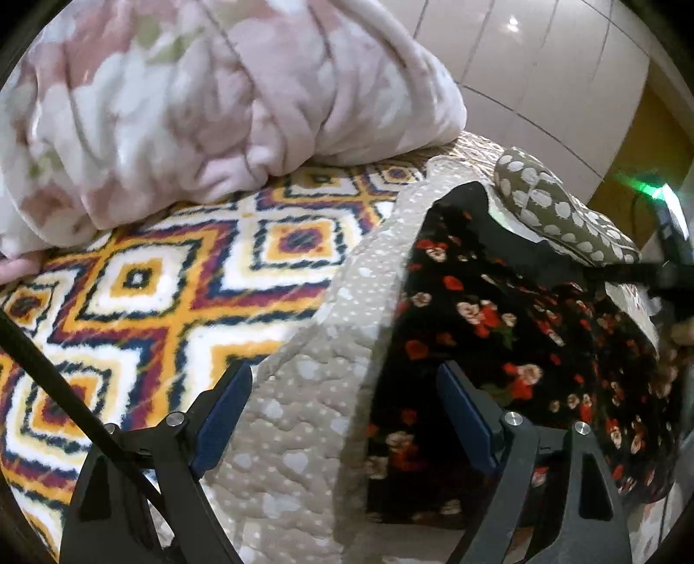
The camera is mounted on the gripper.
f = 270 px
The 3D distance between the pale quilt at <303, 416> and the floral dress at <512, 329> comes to 13.1cm.
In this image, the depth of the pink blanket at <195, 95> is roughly 14.1cm.
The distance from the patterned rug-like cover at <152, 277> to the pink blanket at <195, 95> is 14.9cm.
